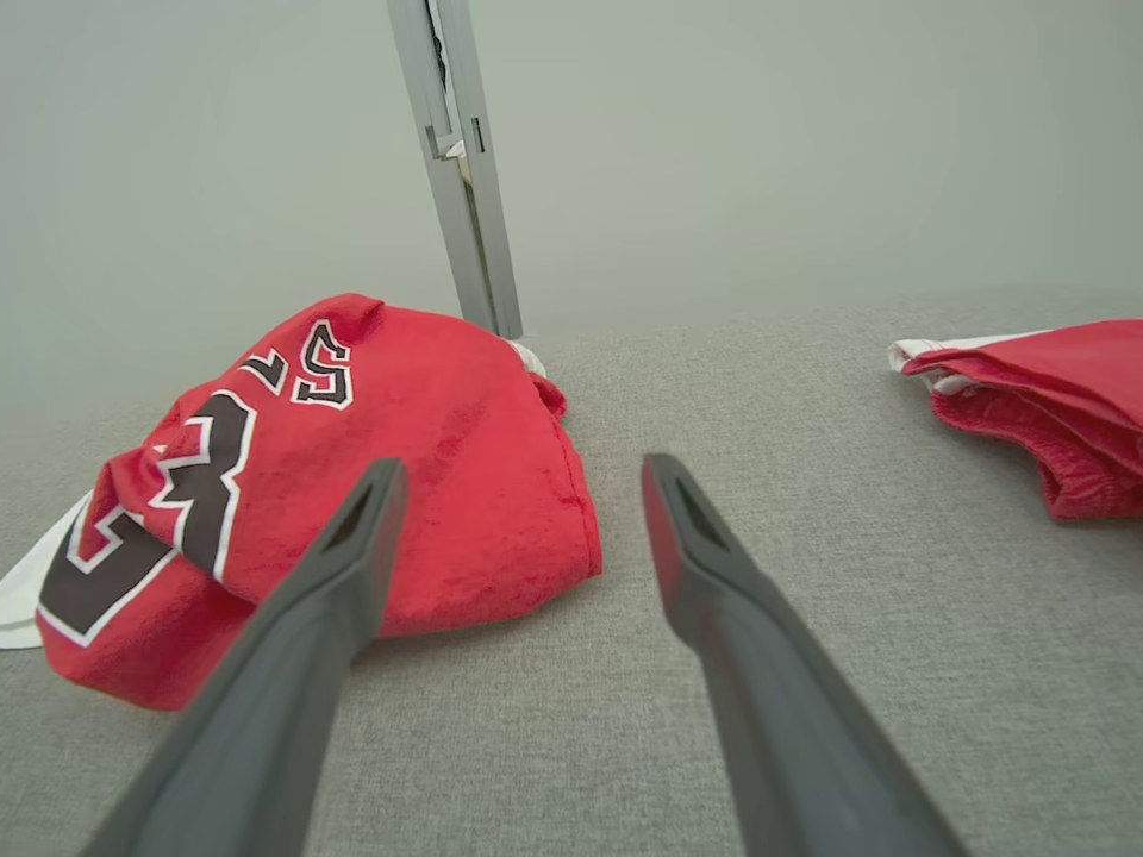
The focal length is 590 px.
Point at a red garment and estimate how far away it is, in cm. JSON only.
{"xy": [373, 382], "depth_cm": 24.5}
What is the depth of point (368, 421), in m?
0.230
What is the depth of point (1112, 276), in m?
0.637
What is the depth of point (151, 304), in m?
0.812
